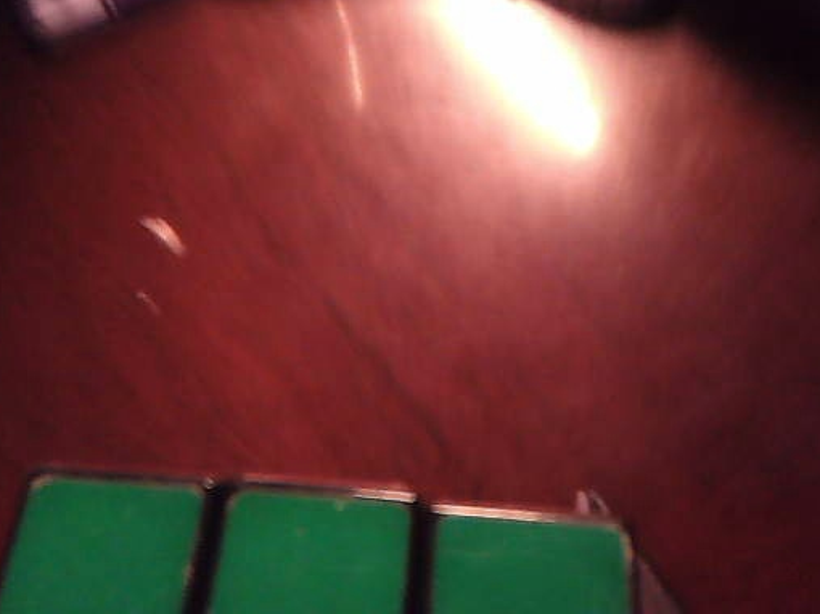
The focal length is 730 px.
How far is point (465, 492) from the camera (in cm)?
12.8
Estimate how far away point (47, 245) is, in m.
0.157
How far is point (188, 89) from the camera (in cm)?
17.2
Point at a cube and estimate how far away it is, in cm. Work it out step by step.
Pixel: (317, 550)
Endpoints: (220, 548), (409, 560)
Span in pixels = √((409 - 220)² + (560 - 548)²) = 189 px
Actual span ≈ 1.7 cm
Depth = focal length · actual span / span in pixels = 730 · 1.7 / 189 = 6.6 cm
